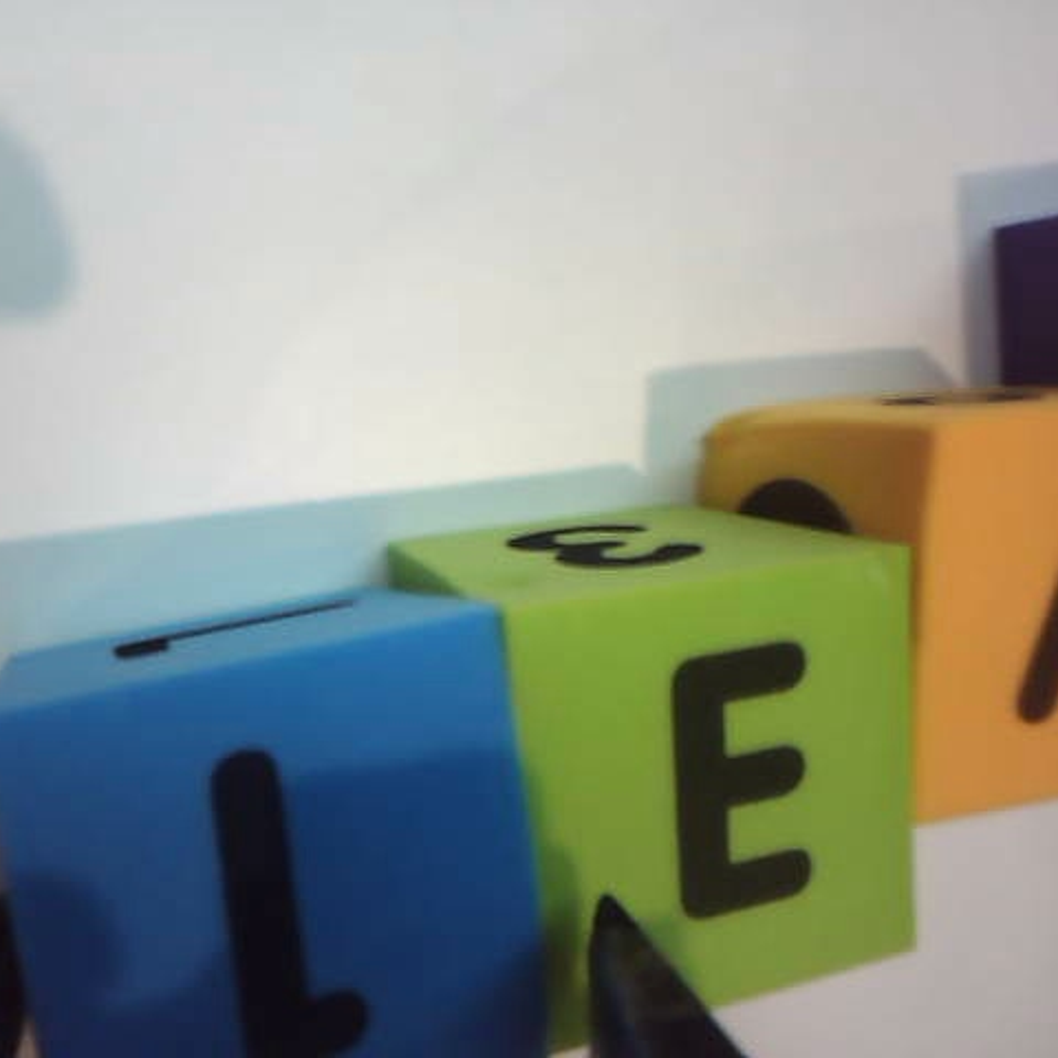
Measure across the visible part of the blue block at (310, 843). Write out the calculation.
Actual span ≈ 4.9 cm
Edges: (10, 885), (523, 814)
Span in the image = √((523 - 10)² + (885 - 814)²) = 518 px
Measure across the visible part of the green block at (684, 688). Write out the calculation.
Actual span ≈ 6.6 cm
Edges: (634, 511), (769, 988)
Span in the image = √((769 - 634)² + (988 - 511)²) = 496 px
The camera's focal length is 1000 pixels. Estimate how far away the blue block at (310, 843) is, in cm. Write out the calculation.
Distance = focal length · actual span / span in the image = 1000 · 4.9 / 518 = 9.5 cm
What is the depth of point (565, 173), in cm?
15.0
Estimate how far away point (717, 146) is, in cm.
15.6
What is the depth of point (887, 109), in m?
0.16
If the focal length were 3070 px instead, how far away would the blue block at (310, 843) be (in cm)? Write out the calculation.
Distance = focal length · actual span / span in the image = 3070 · 4.9 / 518 = 29.0 cm
